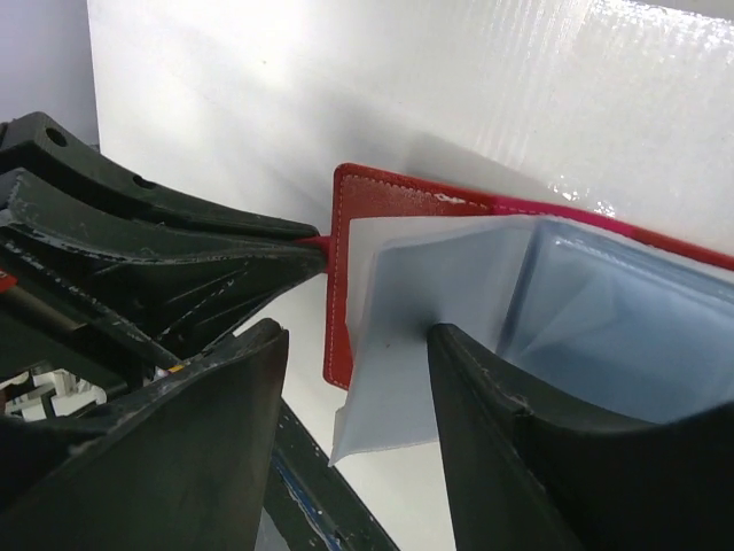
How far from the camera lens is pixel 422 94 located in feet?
0.556

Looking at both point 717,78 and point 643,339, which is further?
point 643,339

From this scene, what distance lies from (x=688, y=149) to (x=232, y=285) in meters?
0.160

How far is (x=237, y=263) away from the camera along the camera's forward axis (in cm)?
18.1

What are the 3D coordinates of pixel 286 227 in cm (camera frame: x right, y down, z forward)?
(-3.6, -2.0, 20.0)

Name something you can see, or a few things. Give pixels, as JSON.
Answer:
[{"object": "pale see-through sleeve", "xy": [396, 380]}]

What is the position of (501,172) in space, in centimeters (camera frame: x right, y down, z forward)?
(4.7, -3.4, 15.3)

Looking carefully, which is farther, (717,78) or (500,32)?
(500,32)

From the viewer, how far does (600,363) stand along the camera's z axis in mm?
137

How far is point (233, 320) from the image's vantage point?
19.2cm

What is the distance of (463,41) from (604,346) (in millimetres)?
110

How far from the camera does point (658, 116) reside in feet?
0.384

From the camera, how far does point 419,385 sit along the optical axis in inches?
6.11

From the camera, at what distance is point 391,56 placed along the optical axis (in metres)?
0.176

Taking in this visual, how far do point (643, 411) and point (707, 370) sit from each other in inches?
0.86

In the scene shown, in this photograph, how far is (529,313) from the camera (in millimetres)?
149

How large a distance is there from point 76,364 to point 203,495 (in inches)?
4.49

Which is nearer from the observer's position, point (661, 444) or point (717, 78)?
point (661, 444)
